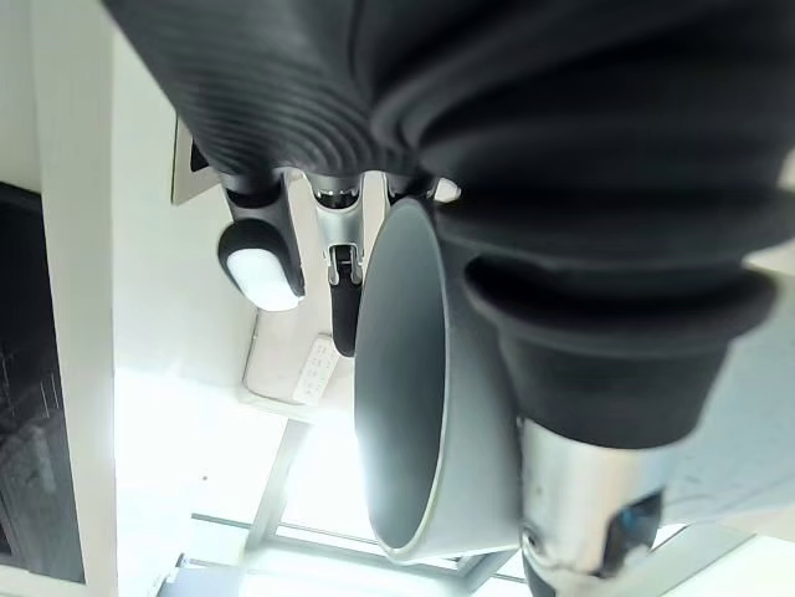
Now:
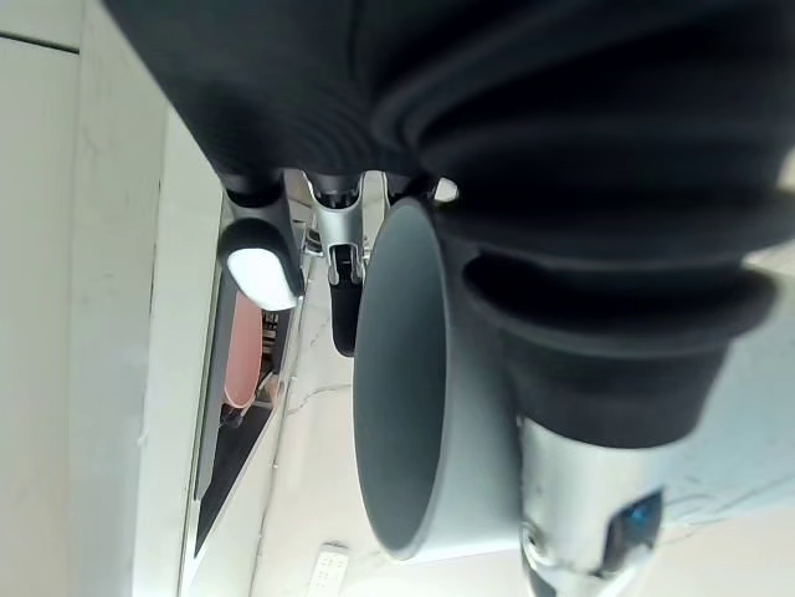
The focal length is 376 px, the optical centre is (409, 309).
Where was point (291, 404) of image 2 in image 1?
hidden
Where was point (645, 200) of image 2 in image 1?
on the gripper
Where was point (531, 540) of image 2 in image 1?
on the gripper
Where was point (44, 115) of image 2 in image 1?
out of view
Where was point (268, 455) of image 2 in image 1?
hidden
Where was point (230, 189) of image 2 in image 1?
on the gripper
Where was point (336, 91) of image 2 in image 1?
on the gripper
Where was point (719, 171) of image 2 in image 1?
on the gripper
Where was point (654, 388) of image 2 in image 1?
on the gripper
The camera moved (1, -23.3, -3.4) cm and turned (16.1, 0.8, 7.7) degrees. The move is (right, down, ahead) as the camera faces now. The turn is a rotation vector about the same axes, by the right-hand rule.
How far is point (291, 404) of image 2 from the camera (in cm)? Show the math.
Match in image 1: hidden, so can't triangulate
Estimated depth ≈ 77.3 cm
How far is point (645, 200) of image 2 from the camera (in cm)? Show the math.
Match in image 1: it moves with the camera, so can't triangulate
Estimated depth ≈ 5.0 cm
